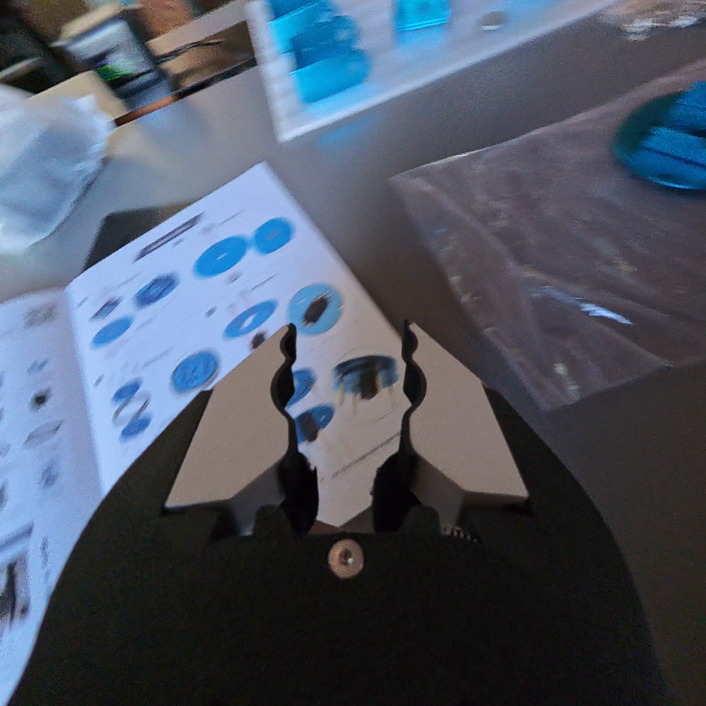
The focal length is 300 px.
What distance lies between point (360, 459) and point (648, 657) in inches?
4.96

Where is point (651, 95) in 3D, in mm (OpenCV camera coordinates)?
(200, -173, 199)

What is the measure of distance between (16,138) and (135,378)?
0.277 m

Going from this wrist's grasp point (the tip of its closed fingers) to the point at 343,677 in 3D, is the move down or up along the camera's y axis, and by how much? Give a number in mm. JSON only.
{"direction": "down", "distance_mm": 56}

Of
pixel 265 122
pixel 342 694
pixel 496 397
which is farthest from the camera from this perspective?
pixel 265 122

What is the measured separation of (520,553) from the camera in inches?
2.13

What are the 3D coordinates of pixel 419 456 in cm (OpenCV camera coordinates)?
(1.6, 2.5, 7.1)

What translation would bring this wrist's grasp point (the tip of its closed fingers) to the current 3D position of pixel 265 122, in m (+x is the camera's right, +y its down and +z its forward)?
(-0.085, -0.211, 0.136)

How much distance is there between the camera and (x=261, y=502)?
67 mm

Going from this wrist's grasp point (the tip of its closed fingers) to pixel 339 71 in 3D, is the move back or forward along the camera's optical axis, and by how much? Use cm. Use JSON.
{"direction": "forward", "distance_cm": 10.7}

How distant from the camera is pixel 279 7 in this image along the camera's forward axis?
1.055 ft

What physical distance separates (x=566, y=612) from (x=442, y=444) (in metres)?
0.035

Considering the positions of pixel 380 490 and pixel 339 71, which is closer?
pixel 380 490

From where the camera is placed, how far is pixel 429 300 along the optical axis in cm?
18.6

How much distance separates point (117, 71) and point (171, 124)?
111mm

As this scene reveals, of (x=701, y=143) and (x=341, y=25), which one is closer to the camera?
(x=701, y=143)

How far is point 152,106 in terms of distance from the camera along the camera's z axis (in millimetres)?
358

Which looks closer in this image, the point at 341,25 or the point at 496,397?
the point at 496,397

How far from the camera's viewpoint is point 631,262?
6.50 inches

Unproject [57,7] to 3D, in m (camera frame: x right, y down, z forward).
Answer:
(-2.398, -2.811, 2.407)

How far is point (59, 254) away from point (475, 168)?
386 millimetres

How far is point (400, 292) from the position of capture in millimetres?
192

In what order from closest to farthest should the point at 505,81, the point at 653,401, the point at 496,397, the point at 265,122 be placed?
the point at 496,397 < the point at 653,401 < the point at 505,81 < the point at 265,122

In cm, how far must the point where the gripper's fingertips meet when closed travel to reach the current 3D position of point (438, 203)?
12.3

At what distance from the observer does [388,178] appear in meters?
0.228

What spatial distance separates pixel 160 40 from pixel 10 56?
1329mm

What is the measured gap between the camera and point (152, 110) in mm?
362
